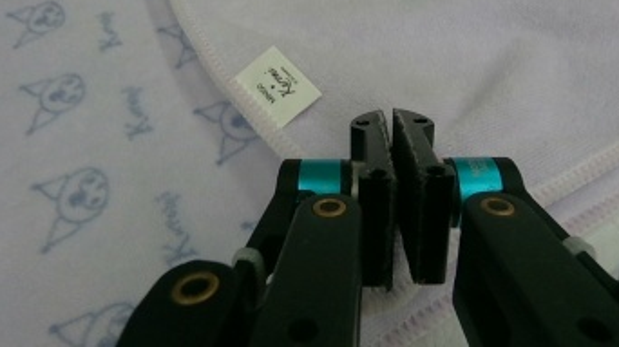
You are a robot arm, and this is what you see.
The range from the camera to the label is 6 inches.
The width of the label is 1 inch.
